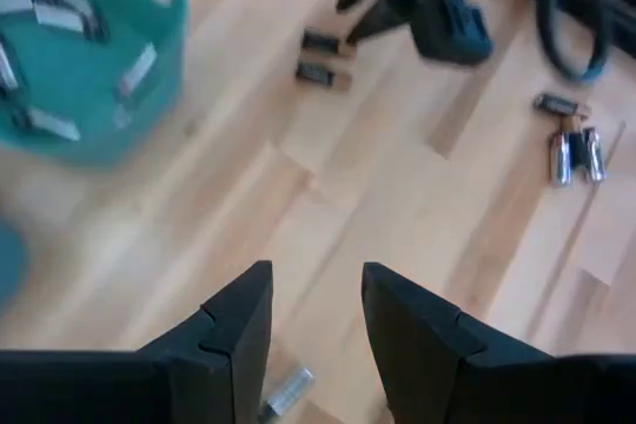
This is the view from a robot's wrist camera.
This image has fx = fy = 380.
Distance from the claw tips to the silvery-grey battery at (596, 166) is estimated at 13.8 in.
